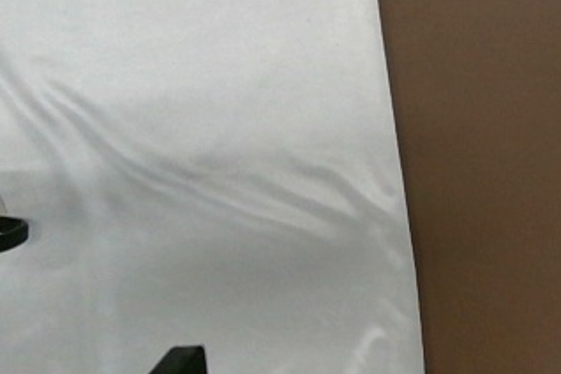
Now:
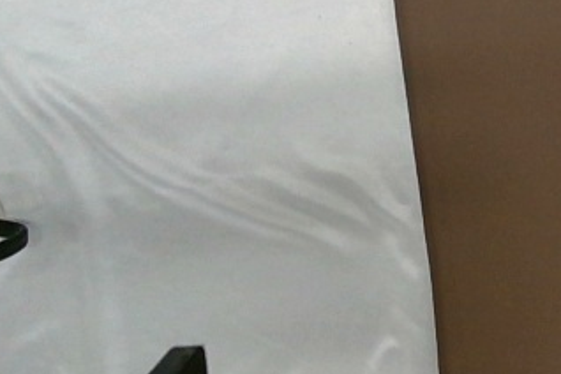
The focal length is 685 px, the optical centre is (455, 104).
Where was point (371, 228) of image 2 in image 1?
[358, 220]
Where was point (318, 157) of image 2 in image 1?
[307, 153]
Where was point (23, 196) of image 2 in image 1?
[24, 194]
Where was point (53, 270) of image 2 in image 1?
[52, 267]
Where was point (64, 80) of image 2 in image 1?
[67, 82]
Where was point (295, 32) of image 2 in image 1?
[286, 34]
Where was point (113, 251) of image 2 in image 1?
[110, 247]
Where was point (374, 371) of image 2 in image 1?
[362, 361]
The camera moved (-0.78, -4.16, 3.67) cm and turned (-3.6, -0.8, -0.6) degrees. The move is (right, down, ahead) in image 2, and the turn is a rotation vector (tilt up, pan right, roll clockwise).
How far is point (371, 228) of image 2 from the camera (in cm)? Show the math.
Match in image 1: (358, 220)
Lens distortion: small
Without the rotation = (358, 220) rotated by (3.6, 0.8, 0.6) degrees = (368, 175)
Parallax in y = 175 - 228 = -53 px
Pixels from centre = 175 - 104 = 71 px
Depth = (focal length * move down - pixels from centre * move ahead) / parallax = (685 * (-4.16) - 71 * 3.67) / (-53) = (-2849.6 - 260.57) / (-53) = -3110.17 / (-53) = 58.7 cm
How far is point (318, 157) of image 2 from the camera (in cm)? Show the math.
Match in image 1: (307, 153)
Lens distortion: small
Without the rotation = (307, 153) rotated by (3.6, 0.8, 0.6) degrees = (317, 108)
Parallax in y = 108 - 157 = -49 px
Pixels from centre = 108 - 104 = 4 px
Depth = (focal length * move down - pixels from centre * move ahead) / parallax = (685 * (-4.16) - 4 * 3.67) / (-49) = (-2849.6 - 14.68) / (-49) = -2864.28 / (-49) = 58.5 cm
